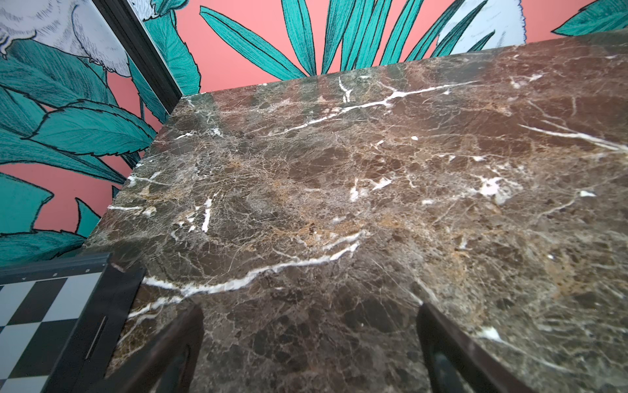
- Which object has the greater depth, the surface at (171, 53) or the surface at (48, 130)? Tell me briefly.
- the surface at (171, 53)
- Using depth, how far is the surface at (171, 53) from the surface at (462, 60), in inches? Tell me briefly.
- About 18.3 inches apart.
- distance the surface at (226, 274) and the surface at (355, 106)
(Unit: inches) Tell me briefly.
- About 9.6 inches, straight-line.
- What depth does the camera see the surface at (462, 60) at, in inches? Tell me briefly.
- Maybe 12.7 inches.
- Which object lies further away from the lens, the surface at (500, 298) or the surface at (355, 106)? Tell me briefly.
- I think the surface at (355, 106).
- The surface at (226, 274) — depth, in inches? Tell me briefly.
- Roughly 7.2 inches from the viewpoint.
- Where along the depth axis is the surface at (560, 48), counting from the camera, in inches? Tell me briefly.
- Close to 11.8 inches.
